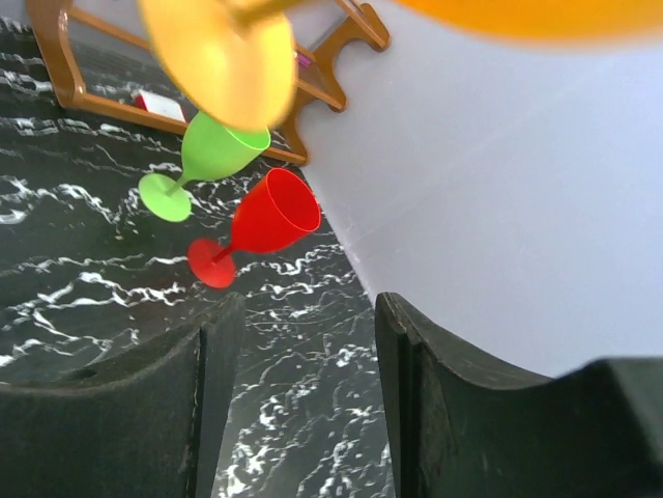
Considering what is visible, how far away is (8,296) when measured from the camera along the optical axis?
350mm

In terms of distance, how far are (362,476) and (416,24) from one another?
2.546ft

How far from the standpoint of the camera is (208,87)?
13.2 centimetres

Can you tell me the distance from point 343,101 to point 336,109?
0.022m

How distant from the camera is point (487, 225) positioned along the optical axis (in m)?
0.739

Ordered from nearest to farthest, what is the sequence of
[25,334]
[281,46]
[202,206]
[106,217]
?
[281,46] < [25,334] < [106,217] < [202,206]

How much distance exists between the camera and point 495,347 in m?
0.749

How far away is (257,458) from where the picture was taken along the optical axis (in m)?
0.458

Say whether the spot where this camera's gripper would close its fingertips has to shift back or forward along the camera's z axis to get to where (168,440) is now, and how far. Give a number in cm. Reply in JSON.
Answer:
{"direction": "back", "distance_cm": 7.0}

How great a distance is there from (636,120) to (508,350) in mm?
425

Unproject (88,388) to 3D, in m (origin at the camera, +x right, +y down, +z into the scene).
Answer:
(-0.036, 0.020, 0.060)

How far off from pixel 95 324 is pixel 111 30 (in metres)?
0.439

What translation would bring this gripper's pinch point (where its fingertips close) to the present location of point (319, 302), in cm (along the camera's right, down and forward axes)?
(-1.4, 6.7, 54.4)

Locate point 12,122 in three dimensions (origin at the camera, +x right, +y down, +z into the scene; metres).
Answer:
(-0.342, -0.139, 0.432)

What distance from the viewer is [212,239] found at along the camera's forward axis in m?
0.575

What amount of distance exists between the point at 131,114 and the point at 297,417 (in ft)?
1.495

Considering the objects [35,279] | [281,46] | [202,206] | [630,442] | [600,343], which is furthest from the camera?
[600,343]

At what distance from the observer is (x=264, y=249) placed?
1.584ft

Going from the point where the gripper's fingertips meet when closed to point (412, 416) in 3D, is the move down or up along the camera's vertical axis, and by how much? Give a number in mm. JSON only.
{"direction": "down", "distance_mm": 23}

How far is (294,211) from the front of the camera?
50.0 centimetres

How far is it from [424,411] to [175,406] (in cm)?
5.2

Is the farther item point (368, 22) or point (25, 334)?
point (368, 22)

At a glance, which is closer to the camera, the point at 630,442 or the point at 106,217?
the point at 630,442

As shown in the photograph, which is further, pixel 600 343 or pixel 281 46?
pixel 600 343

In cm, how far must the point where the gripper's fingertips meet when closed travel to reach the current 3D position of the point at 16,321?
33.2

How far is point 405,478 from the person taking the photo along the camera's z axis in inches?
4.21

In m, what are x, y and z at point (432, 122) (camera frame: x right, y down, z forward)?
(0.189, -0.245, 0.768)
